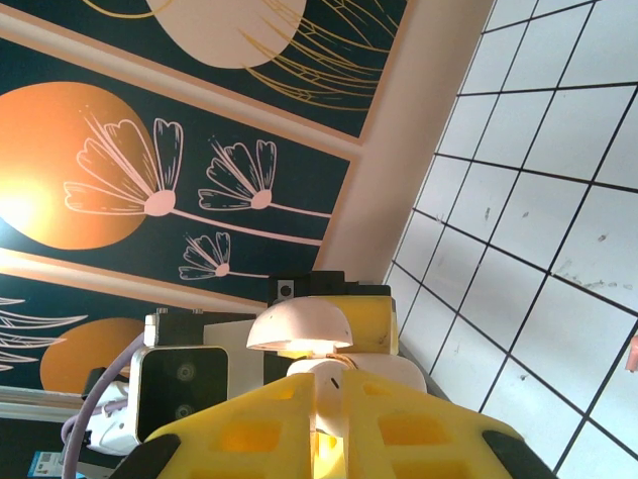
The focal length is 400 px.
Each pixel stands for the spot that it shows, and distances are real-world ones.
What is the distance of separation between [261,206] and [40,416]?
538 millimetres

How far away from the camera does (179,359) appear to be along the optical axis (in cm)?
18.0

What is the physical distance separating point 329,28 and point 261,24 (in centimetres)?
11.2

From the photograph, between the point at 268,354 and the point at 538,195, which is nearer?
the point at 268,354

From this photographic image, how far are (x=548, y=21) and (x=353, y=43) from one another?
292mm

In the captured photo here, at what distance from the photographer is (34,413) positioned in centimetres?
68.9

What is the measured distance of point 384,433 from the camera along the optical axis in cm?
6.9

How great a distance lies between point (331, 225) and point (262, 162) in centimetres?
17.4

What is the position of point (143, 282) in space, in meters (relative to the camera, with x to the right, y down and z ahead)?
(-0.309, 0.076, 0.701)

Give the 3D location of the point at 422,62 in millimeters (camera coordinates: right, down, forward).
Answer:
(184, -315, 709)

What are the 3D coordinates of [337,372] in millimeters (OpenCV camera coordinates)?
(5, 39, 116)

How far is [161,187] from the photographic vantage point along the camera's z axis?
2.170 feet

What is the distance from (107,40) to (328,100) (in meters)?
0.349

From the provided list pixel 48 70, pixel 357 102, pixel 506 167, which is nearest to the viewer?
pixel 506 167

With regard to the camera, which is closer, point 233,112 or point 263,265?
point 233,112

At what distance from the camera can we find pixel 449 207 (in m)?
0.607

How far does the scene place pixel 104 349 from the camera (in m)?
0.719

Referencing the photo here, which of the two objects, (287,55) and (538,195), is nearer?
(538,195)

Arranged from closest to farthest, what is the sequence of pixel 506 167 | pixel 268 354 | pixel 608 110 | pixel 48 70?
pixel 268 354 < pixel 608 110 < pixel 506 167 < pixel 48 70

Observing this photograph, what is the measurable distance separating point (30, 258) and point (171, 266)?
0.216 meters

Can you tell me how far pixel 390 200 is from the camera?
76.8 cm

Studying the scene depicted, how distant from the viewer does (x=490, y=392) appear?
1.478 ft

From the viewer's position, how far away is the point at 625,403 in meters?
0.324
